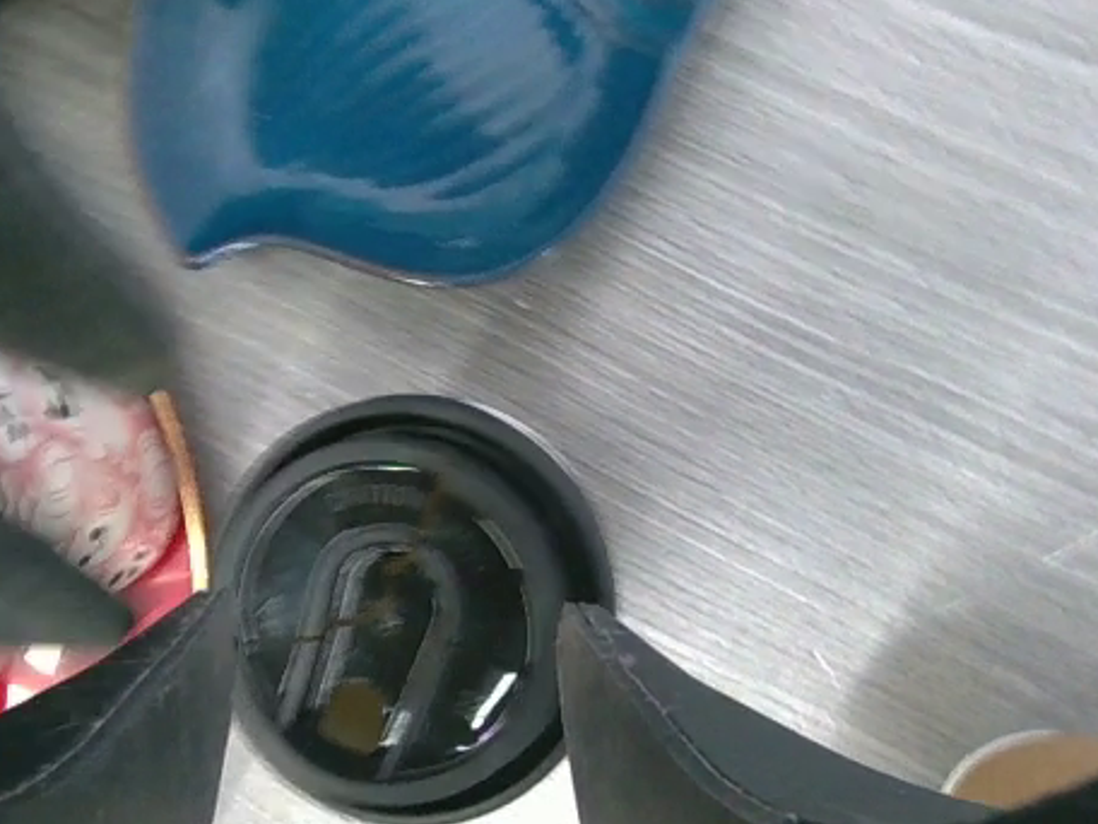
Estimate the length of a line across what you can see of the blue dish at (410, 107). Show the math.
Physical span ≈ 15.6 cm
Opposite edges: (133, 108), (648, 108)
Span in pixels = 648 - 133 = 515 px
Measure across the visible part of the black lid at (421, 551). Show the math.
Physical span ≈ 8.2 cm
Opposite edges: (339, 806), (469, 407)
Span in pixels = sqrt((469 - 339)^2 + (806 - 407)^2) = 420 px
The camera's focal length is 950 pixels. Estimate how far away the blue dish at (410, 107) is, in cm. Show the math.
Depth = focal length * physical span / span in pixels = 950 * 15.6 / 515 = 28.8 cm
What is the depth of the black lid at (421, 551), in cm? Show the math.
Depth = focal length * physical span / span in pixels = 950 * 8.2 / 420 = 18.5 cm
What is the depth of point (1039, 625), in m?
0.271
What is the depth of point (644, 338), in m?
0.292
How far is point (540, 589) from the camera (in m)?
0.178
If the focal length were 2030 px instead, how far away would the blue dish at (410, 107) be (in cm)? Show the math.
Depth = focal length * physical span / span in pixels = 2030 * 15.6 / 515 = 61.5 cm
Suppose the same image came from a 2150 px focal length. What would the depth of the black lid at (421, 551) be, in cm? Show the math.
Depth = focal length * physical span / span in pixels = 2150 * 8.2 / 420 = 42.0 cm
